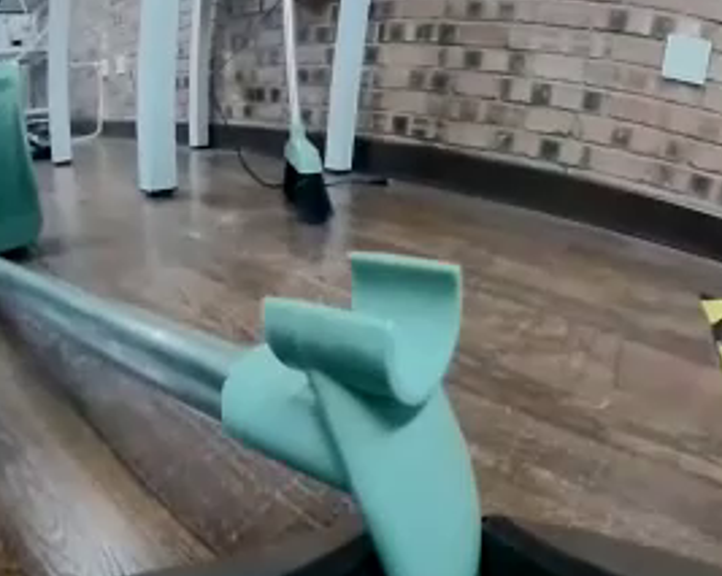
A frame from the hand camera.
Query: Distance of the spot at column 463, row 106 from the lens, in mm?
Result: Close to 916 mm.
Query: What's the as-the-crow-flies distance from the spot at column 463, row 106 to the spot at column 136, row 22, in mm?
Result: Roughly 1748 mm in a straight line.
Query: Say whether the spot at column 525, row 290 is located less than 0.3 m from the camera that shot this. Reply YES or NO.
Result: NO
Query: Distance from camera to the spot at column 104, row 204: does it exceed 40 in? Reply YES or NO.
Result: NO
